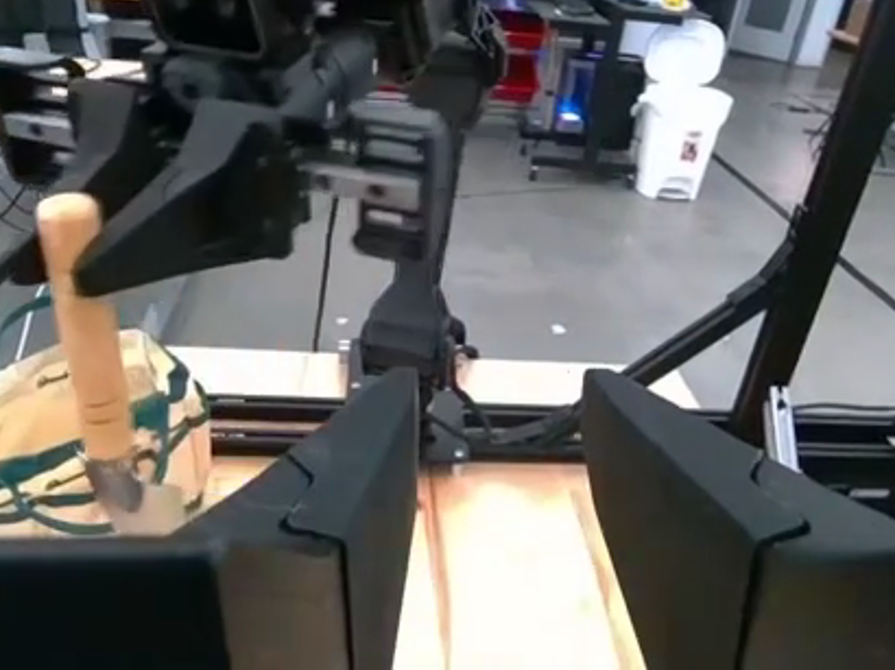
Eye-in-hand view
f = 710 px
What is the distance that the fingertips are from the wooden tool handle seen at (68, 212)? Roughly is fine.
15 cm from the fingertips.
